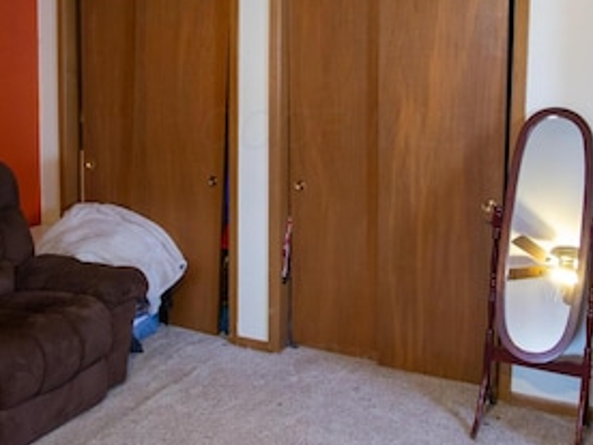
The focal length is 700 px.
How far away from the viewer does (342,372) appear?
3.57 metres

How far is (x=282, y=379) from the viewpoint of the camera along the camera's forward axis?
138 inches

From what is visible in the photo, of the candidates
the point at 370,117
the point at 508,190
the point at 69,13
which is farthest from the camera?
the point at 69,13

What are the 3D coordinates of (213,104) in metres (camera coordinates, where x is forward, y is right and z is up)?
(3.79, -0.45, 0.65)

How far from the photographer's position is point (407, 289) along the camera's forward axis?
348 cm

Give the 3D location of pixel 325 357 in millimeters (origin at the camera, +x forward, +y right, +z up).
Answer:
(3737, 159, -681)

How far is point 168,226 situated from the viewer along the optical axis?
4.08 m

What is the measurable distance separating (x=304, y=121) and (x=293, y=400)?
1349mm

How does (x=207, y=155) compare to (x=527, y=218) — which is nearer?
(x=527, y=218)

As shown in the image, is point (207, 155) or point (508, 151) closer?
point (508, 151)

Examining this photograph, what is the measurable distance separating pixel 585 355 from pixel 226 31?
234 cm

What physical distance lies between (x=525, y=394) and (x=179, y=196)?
2079 mm

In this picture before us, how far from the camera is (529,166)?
2982 mm

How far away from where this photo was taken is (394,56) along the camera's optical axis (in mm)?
3253

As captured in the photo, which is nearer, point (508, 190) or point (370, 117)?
point (508, 190)

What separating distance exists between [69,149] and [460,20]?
2487 mm

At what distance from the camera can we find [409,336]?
3.53 m

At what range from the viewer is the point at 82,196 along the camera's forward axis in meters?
4.38

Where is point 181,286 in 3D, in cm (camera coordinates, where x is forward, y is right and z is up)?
(412, -65, -35)

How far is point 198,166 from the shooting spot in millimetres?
3913

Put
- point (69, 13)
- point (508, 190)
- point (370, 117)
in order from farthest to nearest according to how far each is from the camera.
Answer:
point (69, 13) → point (370, 117) → point (508, 190)

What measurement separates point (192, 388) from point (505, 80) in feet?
6.66

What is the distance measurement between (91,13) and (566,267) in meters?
2.98
